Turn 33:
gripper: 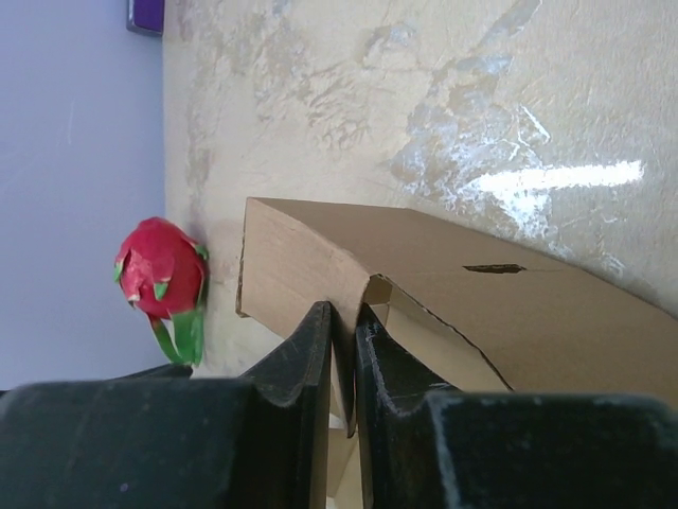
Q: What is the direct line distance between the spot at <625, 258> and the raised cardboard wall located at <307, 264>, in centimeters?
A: Roughly 12.5 centimeters
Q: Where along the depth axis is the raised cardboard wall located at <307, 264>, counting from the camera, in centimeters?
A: Roughly 15.5 centimeters
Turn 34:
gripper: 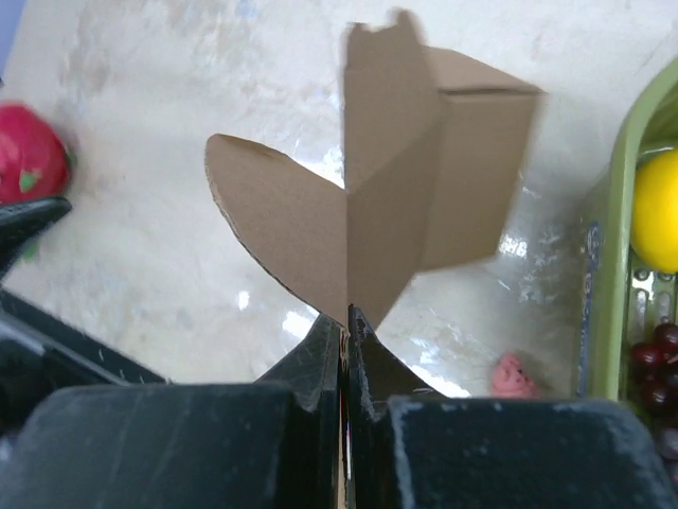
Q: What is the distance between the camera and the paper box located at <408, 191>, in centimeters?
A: Roughly 17.9 centimeters
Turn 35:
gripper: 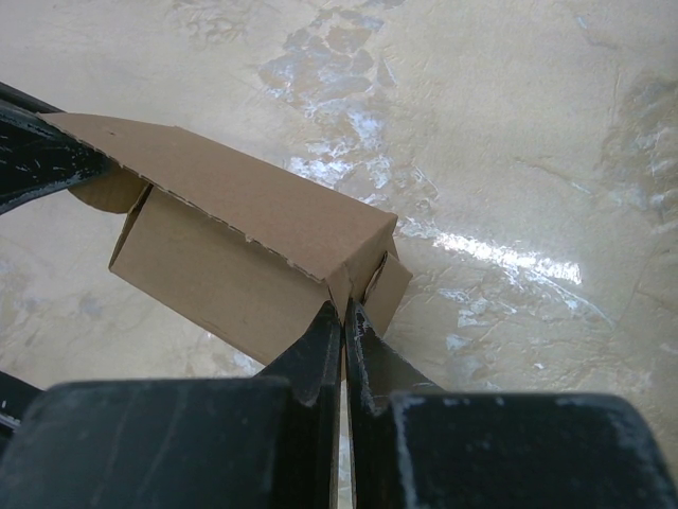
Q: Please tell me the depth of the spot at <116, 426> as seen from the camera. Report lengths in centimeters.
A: Roughly 3.1 centimeters
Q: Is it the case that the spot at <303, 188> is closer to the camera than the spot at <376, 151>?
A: Yep
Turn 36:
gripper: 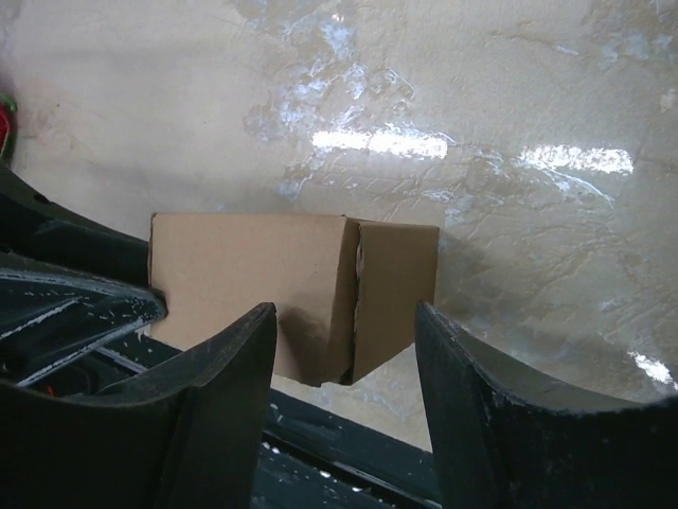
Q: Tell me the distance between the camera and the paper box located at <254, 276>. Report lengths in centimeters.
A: Roughly 16.5 centimeters
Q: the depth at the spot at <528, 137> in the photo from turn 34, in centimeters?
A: Roughly 22.4 centimeters
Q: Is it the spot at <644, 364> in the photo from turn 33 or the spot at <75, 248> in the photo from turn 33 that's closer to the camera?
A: The spot at <644, 364> in the photo from turn 33
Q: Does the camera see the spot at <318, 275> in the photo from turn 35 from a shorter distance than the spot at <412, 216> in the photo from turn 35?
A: Yep
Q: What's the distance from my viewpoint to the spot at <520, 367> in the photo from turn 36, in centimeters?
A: Roughly 8.8 centimeters
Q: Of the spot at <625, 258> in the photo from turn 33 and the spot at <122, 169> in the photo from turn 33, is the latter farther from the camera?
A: Yep
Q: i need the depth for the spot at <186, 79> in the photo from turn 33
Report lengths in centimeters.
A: Roughly 53.4 centimeters
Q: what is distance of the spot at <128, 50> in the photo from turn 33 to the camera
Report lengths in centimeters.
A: Roughly 61.6 centimeters
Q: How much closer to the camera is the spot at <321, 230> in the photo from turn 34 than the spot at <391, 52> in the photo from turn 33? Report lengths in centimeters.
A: 13.4 centimeters
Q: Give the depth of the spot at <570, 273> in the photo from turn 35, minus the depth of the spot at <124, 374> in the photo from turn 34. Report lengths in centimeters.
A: -25.7 centimeters
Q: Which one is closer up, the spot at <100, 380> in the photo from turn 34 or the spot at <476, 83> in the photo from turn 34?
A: The spot at <476, 83> in the photo from turn 34
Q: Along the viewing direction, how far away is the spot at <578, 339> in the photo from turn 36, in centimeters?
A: Roughly 20.4 centimeters
